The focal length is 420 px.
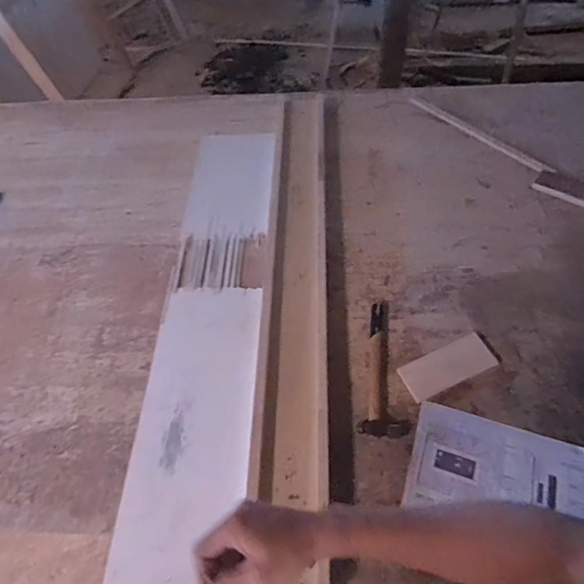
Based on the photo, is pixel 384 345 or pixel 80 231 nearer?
pixel 384 345

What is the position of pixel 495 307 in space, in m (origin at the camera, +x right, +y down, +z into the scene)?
(0.425, 0.033, 0.881)

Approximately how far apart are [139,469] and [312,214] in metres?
0.650

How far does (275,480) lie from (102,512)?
30.6 cm

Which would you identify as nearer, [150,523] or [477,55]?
[150,523]

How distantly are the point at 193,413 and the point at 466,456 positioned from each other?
0.494 m

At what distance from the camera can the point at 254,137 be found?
112.5cm

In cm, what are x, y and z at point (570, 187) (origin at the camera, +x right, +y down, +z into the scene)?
(69.4, -26.0, 106.0)

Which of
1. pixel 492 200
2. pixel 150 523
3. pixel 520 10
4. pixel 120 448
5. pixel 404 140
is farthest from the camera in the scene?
pixel 520 10

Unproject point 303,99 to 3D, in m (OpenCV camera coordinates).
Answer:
(0.034, -0.559, 1.248)

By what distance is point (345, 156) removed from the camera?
119.7 centimetres

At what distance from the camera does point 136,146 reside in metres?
1.256

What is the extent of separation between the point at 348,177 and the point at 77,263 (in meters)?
0.719

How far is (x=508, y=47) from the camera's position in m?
2.184

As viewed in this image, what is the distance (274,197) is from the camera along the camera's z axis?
1067 millimetres

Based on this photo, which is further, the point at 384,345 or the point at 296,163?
the point at 296,163

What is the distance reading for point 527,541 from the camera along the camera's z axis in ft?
1.223

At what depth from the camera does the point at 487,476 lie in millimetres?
692

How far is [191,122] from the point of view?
1289mm

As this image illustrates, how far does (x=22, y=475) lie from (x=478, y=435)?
0.821 meters

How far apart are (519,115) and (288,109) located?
2.159 feet

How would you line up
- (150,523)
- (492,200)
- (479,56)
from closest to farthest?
(150,523) < (492,200) < (479,56)

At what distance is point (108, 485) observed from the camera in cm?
74.1
